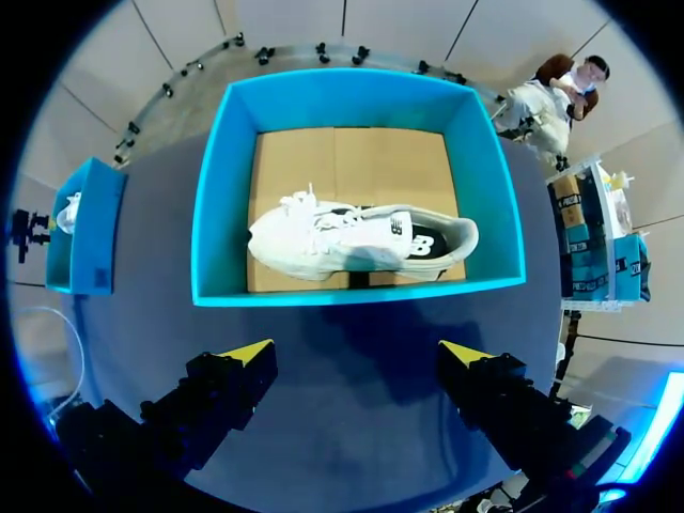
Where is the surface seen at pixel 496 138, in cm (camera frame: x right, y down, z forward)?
(19.3, -17.2, 23.3)

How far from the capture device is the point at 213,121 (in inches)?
44.15

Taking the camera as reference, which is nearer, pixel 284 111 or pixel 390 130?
pixel 284 111

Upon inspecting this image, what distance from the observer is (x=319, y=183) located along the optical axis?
0.34 m

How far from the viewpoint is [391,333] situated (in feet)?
1.10

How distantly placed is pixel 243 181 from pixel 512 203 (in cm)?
38.1

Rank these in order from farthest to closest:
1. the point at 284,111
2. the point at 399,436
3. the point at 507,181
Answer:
1. the point at 399,436
2. the point at 284,111
3. the point at 507,181

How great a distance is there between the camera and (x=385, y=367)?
12.95 inches

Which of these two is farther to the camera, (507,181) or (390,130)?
(390,130)

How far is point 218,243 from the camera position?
0.23 meters

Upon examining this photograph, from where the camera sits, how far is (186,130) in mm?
1095

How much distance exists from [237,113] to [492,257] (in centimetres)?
42.4

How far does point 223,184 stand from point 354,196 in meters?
0.20

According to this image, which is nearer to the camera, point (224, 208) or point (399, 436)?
point (224, 208)

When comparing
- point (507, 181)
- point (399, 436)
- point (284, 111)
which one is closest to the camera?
point (507, 181)

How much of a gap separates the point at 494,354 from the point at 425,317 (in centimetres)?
17.4

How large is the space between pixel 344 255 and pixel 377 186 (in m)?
0.17

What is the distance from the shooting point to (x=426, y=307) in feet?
1.13

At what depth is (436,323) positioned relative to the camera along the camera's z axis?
343mm

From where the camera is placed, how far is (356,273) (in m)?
0.34

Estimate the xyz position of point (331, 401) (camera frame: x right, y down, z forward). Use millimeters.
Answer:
(-42, 226, 316)

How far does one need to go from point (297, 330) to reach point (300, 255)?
133 mm

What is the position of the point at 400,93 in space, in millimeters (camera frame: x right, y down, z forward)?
(65, -258, 268)
